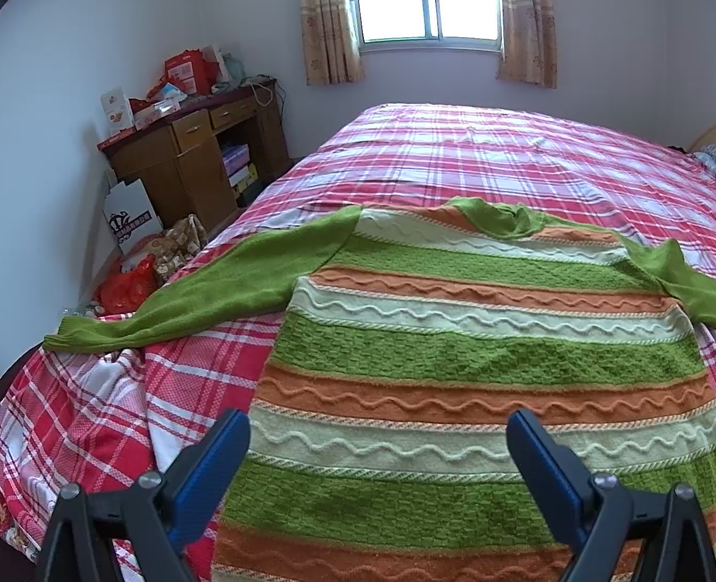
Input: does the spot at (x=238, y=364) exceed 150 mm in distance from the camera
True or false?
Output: True.
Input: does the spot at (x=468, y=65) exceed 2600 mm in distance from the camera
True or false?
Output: False.
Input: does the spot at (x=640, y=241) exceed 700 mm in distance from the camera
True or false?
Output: False.
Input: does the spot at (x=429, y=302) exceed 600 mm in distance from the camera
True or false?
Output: False.
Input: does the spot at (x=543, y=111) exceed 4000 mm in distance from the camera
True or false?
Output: False.
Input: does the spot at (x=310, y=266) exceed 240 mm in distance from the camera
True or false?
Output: True.
